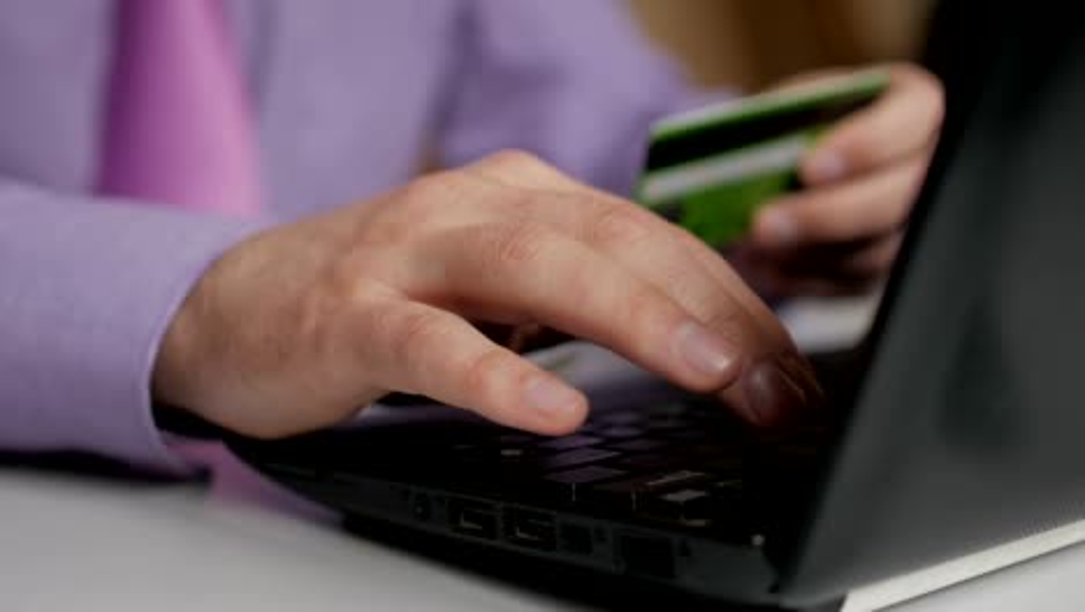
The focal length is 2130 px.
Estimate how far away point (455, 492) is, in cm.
42.0
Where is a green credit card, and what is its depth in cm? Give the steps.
Position in the image: (743, 154)
Opposite edges: (647, 207), (884, 70)
Size in the image = √((884 − 647)² + (207 − 70)²) = 274 px
Physical size ≈ 8.2 cm
Distance = focal length × physical size ÷ size in the image = 2130 × 8.2 ÷ 274 = 63.7 cm
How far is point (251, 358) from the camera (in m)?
0.475
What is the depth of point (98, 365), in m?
0.513
